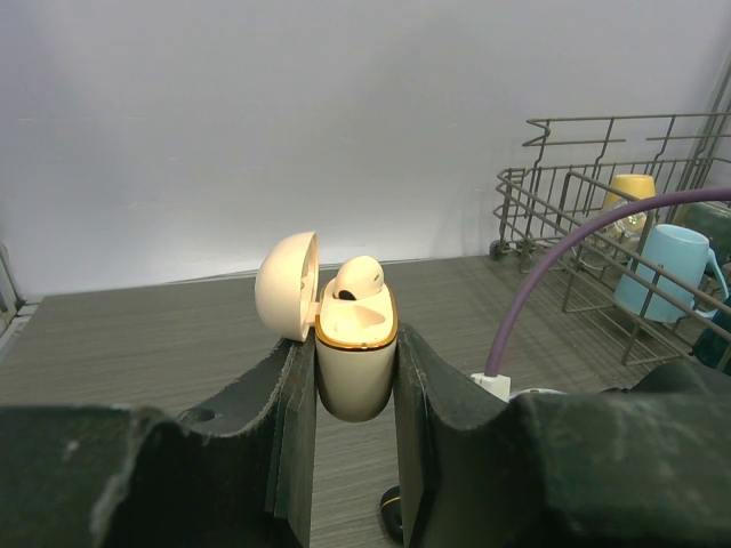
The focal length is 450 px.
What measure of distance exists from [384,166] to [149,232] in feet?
1.225

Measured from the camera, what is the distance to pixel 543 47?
0.685 metres

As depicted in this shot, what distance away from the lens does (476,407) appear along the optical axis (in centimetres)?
7.7

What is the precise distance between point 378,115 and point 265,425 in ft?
2.174

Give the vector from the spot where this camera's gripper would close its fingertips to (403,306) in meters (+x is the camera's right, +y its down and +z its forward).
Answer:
(0.056, 0.024, 0.486)

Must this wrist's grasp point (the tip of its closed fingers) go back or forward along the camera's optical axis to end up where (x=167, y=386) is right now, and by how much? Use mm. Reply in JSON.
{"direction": "forward", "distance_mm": 327}

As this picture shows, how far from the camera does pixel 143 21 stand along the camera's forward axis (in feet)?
1.787

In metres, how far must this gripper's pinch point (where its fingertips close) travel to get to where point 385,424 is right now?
0.321

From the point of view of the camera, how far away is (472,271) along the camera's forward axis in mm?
740

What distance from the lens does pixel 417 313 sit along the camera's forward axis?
0.622m

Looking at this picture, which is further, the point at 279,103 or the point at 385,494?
the point at 279,103

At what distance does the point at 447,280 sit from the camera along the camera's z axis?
2.327 ft

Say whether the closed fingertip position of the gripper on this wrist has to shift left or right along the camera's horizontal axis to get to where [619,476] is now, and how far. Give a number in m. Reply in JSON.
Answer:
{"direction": "right", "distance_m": 0.021}

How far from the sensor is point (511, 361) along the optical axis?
1.761 ft

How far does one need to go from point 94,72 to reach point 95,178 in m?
0.138

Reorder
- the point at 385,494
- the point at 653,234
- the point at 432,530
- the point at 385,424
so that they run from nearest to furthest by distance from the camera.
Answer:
the point at 432,530, the point at 385,494, the point at 385,424, the point at 653,234

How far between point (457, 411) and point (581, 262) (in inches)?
27.08

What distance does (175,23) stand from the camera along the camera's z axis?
554 millimetres

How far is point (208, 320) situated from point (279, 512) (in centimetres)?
54.8

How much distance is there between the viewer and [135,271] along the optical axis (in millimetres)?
689

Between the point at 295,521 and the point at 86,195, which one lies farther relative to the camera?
the point at 86,195

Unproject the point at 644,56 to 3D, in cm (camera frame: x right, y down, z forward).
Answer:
(46.1, -36.5, 73.4)

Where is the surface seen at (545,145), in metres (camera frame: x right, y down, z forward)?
(0.303, -0.222, 0.757)

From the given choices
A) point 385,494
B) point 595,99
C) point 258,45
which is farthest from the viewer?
point 595,99

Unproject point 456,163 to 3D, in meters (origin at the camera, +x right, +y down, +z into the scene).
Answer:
(0.149, -0.187, 0.743)

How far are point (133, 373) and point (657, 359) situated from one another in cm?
59.4

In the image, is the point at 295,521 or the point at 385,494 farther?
the point at 385,494
